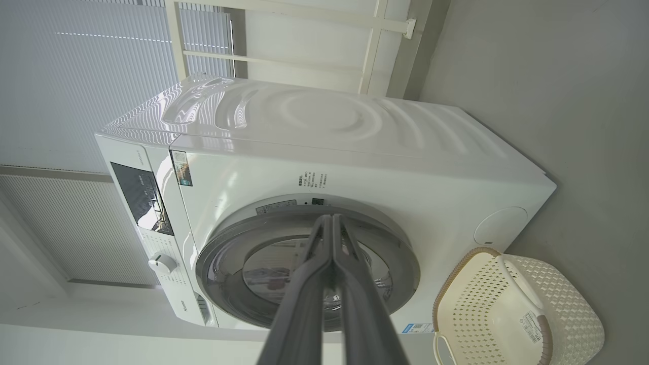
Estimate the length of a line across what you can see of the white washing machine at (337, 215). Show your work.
Physical span ≈ 77.1 cm
Edge pixels: (120, 191), (517, 235)
Span in pixels = √((517 - 120)² + (235 - 191)²) = 399 px
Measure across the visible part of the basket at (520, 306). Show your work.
Physical span ≈ 28.5 cm
Edge pixels: (434, 306), (589, 306)
Span in pixels = 589 - 434 = 155 px
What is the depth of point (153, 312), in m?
2.13
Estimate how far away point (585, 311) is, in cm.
36.0
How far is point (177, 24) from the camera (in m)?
1.01
